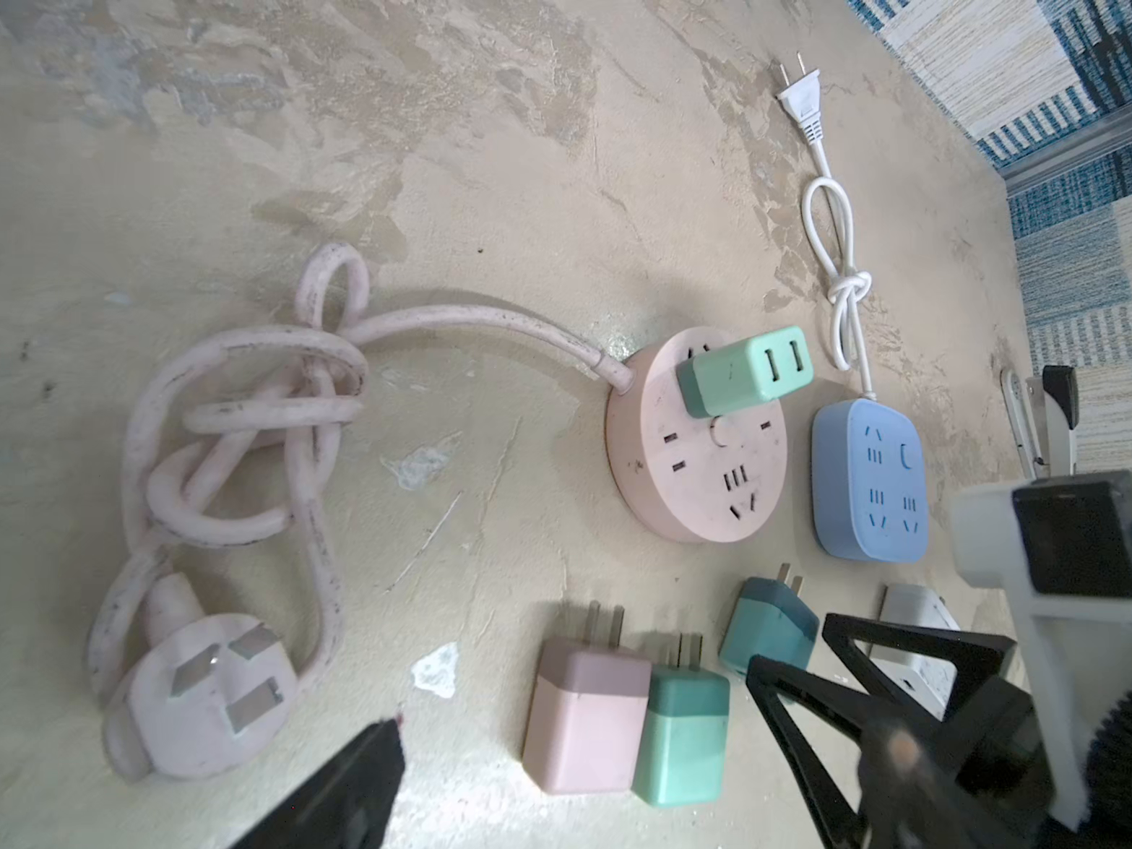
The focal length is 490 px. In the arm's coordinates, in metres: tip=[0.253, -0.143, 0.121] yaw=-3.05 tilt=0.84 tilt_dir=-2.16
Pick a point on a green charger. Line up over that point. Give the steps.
Green charger: at (680, 766)
Spot straight below the gripper: (456, 602)
Gap right in the picture ≈ 0.085 m
Gap up in the picture ≈ -0.067 m
Picture right, in the arm's axes = (cos(yaw), sin(yaw)) = (cos(-3.05), sin(-3.05)) = (-0.996, -0.091)
Picture up, in the arm's axes = (-sin(yaw), cos(yaw)) = (0.091, -0.996)
Move = gap right * picture right + gap up * picture up = 0.085 * (-0.996, -0.091) + (-0.067) * (0.091, -0.996) = (-0.091, 0.059) m
New position = tip + move = (0.253, -0.143) + (-0.091, 0.059) = (0.162, -0.084) m
Distance to move = sqrt((-0.091)^2 + 0.059^2) = 0.108 m
Lined up before the move (within 0.02 m)? 0.108 >= 0.02, so no
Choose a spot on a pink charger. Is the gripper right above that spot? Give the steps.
Pink charger: at (589, 706)
Spot straight below the gripper: (456, 602)
Gap right in the picture ≈ 0.041 m
Gap up in the picture ≈ -0.036 m
Picture right, in the arm's axes = (cos(yaw), sin(yaw)) = (cos(-3.05), sin(-3.05)) = (-0.996, -0.091)
Picture up, in the arm's axes = (-sin(yaw), cos(yaw)) = (0.091, -0.996)
Move = gap right * picture right + gap up * picture up = 0.041 * (-0.996, -0.091) + (-0.036) * (0.091, -0.996) = (-0.044, 0.032) m
New position = tip + move = (0.253, -0.143) + (-0.044, 0.032) = (0.209, -0.111) m
Distance to move = sqrt((-0.044)^2 + 0.032^2) = 0.054 m
Lined up (within 0.02 m)? 0.054 >= 0.02, so no
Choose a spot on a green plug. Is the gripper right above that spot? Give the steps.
Green plug: at (733, 377)
Spot straight below the gripper: (456, 602)
Gap right in the picture ≈ 0.089 m
Gap up in the picture ≈ 0.081 m
Picture right, in the arm's axes = (cos(yaw), sin(yaw)) = (cos(-3.05), sin(-3.05)) = (-0.996, -0.091)
Picture up, in the arm's axes = (-sin(yaw), cos(yaw)) = (0.091, -0.996)
Move = gap right * picture right + gap up * picture up = 0.089 * (-0.996, -0.091) + 0.081 * (0.091, -0.996) = (-0.081, -0.089) m
New position = tip + move = (0.253, -0.143) + (-0.081, -0.089) = (0.172, -0.232) m
Distance to move = sqrt((-0.081)^2 + (-0.089)^2) = 0.120 m
Lined up (within 0.02 m)? 0.120 >= 0.02, so no
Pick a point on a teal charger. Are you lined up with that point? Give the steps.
Teal charger: at (771, 627)
Spot straight below the gripper: (456, 602)
Gap right in the picture ≈ 0.147 m
Gap up in the picture ≈ -0.025 m
Picture right, in the arm's axes = (cos(yaw), sin(yaw)) = (cos(-3.05), sin(-3.05)) = (-0.996, -0.091)
Picture up, in the arm's axes = (-sin(yaw), cos(yaw)) = (0.091, -0.996)
Move = gap right * picture right + gap up * picture up = 0.147 * (-0.996, -0.091) + (-0.025) * (0.091, -0.996) = (-0.149, 0.012) m
New position = tip + move = (0.253, -0.143) + (-0.149, 0.012) = (0.104, -0.131) m
Distance to move = sqrt((-0.149)^2 + 0.012^2) = 0.149 m
Lined up (within 0.02 m)? 0.149 >= 0.02, so no
